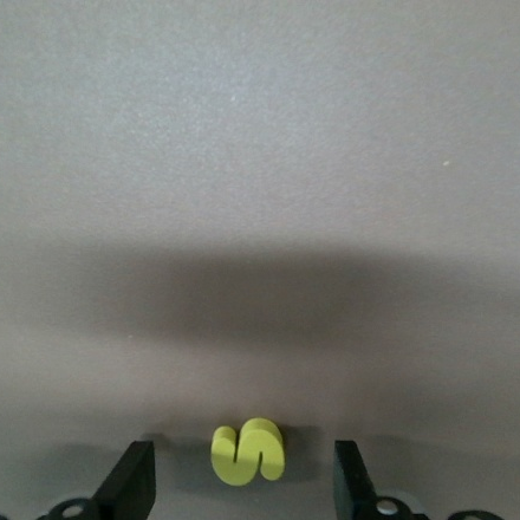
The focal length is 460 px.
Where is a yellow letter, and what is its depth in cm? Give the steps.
Position in the image: (259, 449)
Opposite edges: (212, 457), (282, 446)
Size in the image = √((282 − 212)² + (457 − 446)²) = 71 px
True size ≈ 2.4 cm
Distance = focal length × true size ÷ size in the image = 460 × 2.4 ÷ 71 = 15.5 cm
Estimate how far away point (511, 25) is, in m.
0.14
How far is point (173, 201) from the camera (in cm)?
14.2
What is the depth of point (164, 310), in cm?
14.9
